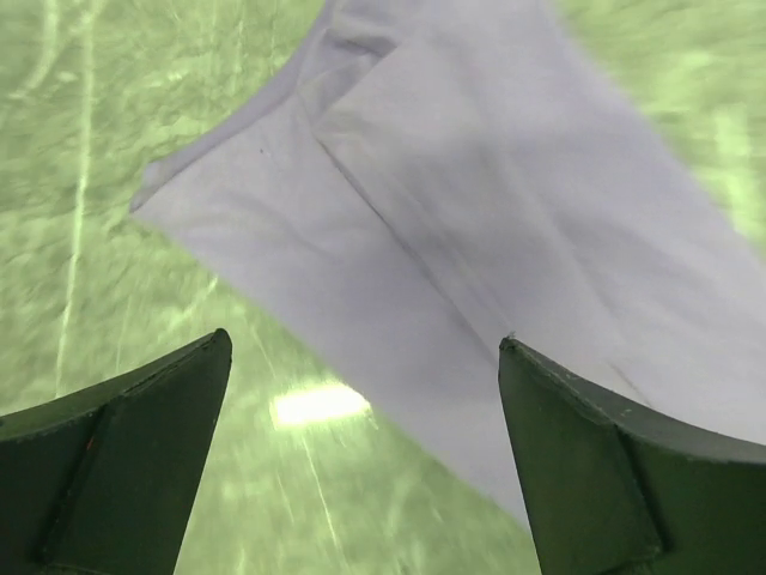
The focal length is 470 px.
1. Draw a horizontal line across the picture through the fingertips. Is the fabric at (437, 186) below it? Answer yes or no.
No
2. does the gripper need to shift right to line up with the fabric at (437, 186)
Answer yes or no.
Yes
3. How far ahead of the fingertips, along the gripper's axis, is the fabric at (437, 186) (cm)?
13.5 centimetres
